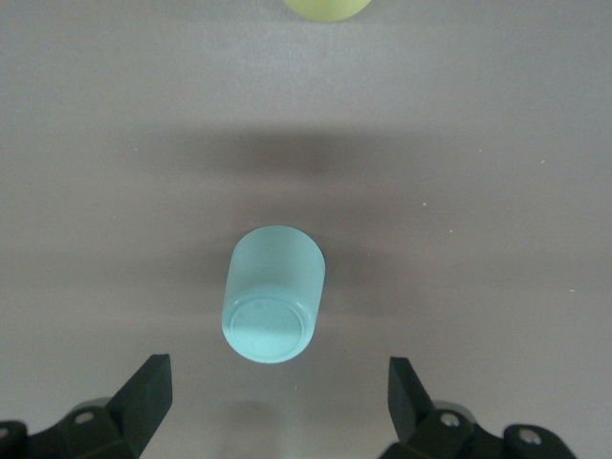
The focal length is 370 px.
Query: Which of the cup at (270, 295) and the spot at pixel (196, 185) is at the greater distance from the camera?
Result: spot at pixel (196, 185)
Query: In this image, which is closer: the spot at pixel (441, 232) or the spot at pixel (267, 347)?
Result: spot at pixel (267, 347)
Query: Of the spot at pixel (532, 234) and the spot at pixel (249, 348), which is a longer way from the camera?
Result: spot at pixel (532, 234)
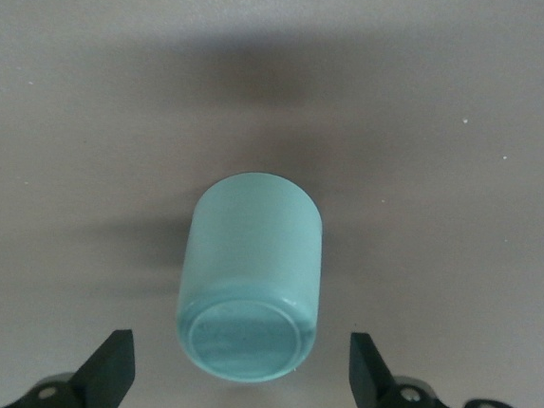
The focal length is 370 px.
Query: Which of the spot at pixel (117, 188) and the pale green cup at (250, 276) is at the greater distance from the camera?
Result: spot at pixel (117, 188)
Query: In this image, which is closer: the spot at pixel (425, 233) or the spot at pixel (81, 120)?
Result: spot at pixel (81, 120)
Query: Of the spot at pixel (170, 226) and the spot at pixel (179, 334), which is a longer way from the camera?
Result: spot at pixel (170, 226)
